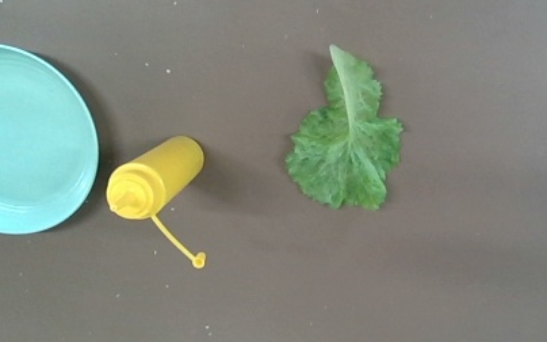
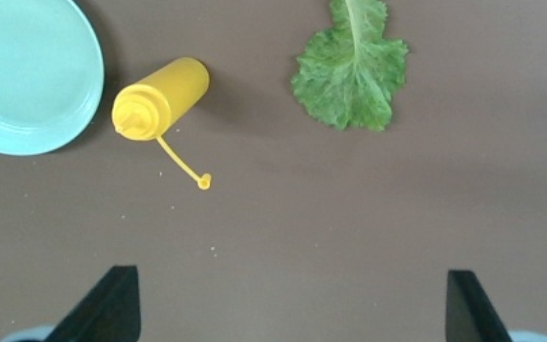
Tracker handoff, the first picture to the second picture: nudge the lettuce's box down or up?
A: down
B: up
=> B
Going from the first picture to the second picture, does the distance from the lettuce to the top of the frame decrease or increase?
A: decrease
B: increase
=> A
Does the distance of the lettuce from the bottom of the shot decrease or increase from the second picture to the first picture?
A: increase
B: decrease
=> B
